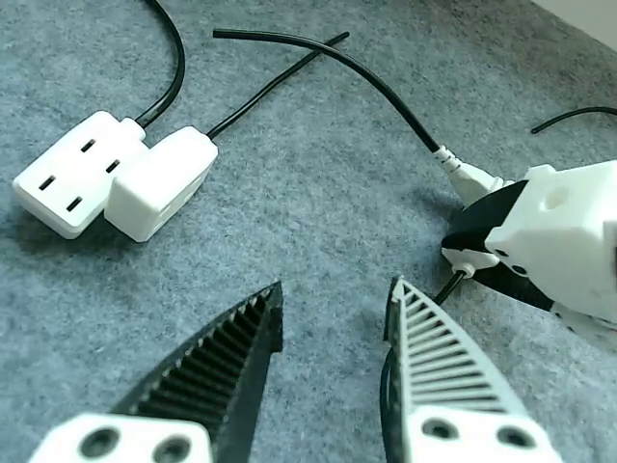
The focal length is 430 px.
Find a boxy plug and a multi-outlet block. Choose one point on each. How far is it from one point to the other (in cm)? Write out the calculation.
Boxy plug: at (159, 184), depth ≈ 16.5 cm
Multi-outlet block: at (67, 174), depth ≈ 16.8 cm
Gap in the image plane ≈ 3.6 cm
Depth gap = 16.8 - 16.5 = 0.3 cm
Total distance = √(gap in the image plane² + depth gap²) = √(3.6² + 0.3²) = 3.6 cm
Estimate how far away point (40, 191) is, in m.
0.162
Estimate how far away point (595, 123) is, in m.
0.326
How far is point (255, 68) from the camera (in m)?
0.246
